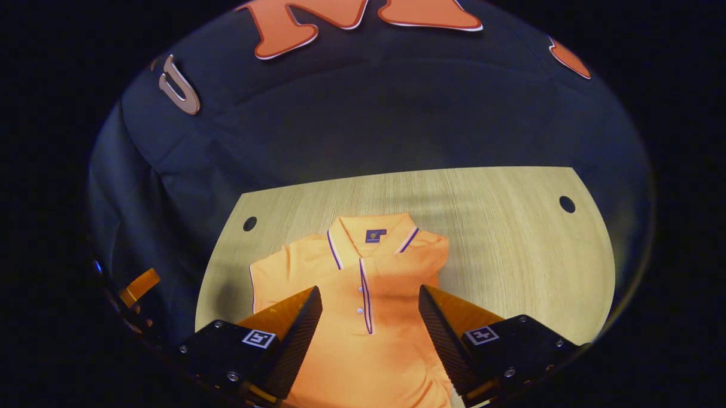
Operator: Has the spot at pixel (245, 201) got more than 86 cm of space between it and the camera? (yes/no)
Robot: no
Operator: So how far away from us is the spot at pixel (409, 106) in this picture? A rough figure will do. Reply in plain English.
Robot: The distance between the lens and the spot at pixel (409, 106) is 29 cm.
Operator: Which lies at a shorter distance from the camera: the spot at pixel (330, 107) or the spot at pixel (377, 304)? Reply in plain English.
Robot: Comparing the spot at pixel (330, 107) and the spot at pixel (377, 304), the smaller distance from the camera belongs to the spot at pixel (377, 304).
Operator: From the camera's point of view, is the shirt @ (363, 326) more than 40 cm away? (yes/no)
Robot: no
